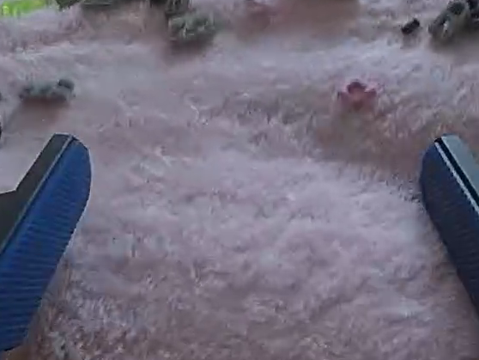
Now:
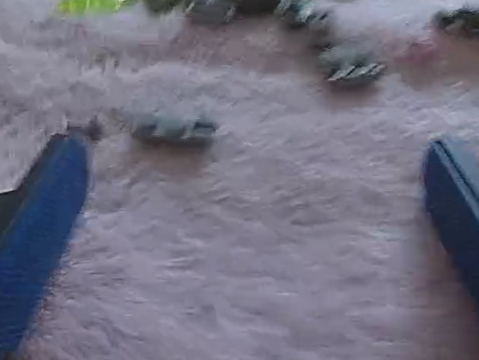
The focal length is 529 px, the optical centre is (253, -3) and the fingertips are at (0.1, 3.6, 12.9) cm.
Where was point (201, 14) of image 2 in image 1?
[91, 2]
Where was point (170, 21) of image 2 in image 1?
[69, 11]
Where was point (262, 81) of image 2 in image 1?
[121, 49]
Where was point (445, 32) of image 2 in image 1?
out of view
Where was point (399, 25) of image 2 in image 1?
out of view
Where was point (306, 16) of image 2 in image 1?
out of view
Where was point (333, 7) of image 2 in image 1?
out of view
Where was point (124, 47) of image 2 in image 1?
[32, 36]
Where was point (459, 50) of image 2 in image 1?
[300, 4]
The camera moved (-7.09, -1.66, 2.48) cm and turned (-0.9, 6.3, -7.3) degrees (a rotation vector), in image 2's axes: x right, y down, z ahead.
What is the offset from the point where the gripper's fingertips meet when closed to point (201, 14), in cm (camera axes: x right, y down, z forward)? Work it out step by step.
Same point in image 1: (91, 2)
Lens distortion: small
With the camera's turn undone = (91, 2) rotated by (0.9, -6.3, 7.3) degrees = (26, -32)
Shift in x = 26 - 201 = -175 px
Pixels from centre = 26 - 253 = -227 px
Depth = (focal length * move right - pixels from centre * move ahead) / shift = (529 * (-7.09) - (-227) * 2.48) / (-175) = (-3750.61 - (-562.96)) / (-175) = -3187.65 / (-175) = 18.2 cm
Right of the camera = (x - centre x) * depth / focal length = (201 - 253) * 18.2 / 529 = -1.8 cm
Down from the camera = (y - centre y) * depth / focal length = (14 - (-3)) * 18.2 / 529 = 0.6 cm
From the fingertips = (right, down, depth) - fingertips = (-1.8, 0.6, 18.2) - (0.1, 3.6, 12.9) = (-1.9, -3.0, 5.3) cm
Between the fingers? no
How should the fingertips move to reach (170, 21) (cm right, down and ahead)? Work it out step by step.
Same point in image 1: (69, 11)
Lens distortion: small
With the camera's turn undone = (69, 11) rotated by (0.9, -6.3, 7.3) degrees = (1, -25)
Shift in x = 1 - 170 = -169 px
Pixels from centre = 1 - 253 = -252 px
Depth = (focal length * move right - pixels from centre * move ahead) / shift = (529 * (-7.09) - (-252) * 2.48) / (-169) = (-3750.61 - (-624.96)) / (-169) = -3125.65 / (-169) = 18.5 cm
Right of the camera = (x - centre x) * depth / focal length = (170 - 253) * 18.5 / 529 = -2.9 cm
Down from the camera = (y - centre y) * depth / focal length = (21 - (-3)) * 18.5 / 529 = 0.8 cm
From the fingertips = (right, down, depth) - fingertips = (-2.9, 0.8, 18.5) - (0.1, 3.6, 12.9) = (-3.0, -2.8, 5.6) cm
Between the fingers? no
